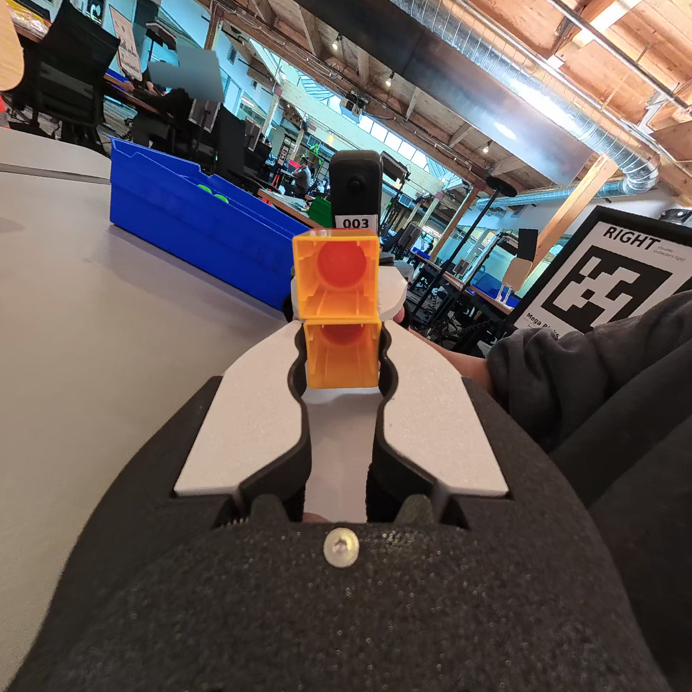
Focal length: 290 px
[request] Which sits closer to the camera, point (400,291) or the dark sleeve seen at (599,374), in this frame?
[reply] Point (400,291)
[request] Which of the yellow two-stud block seen at (338,318) and the blue bin seen at (194,213) is at the greater distance from the camera?
[reply] The blue bin
[request] How much distance separates the camera from point (454,62)? Roughly is fine.
[reply] 129 inches
[request] Please tell me the depth of the grey table seen at (93,337) as seen from the camera. Roughly is fine.
[reply] 9 inches
[request] need distance the yellow two-stud block seen at (338,318) to the grey table seen at (93,337)
Roughly is fine.
[reply] 9 inches
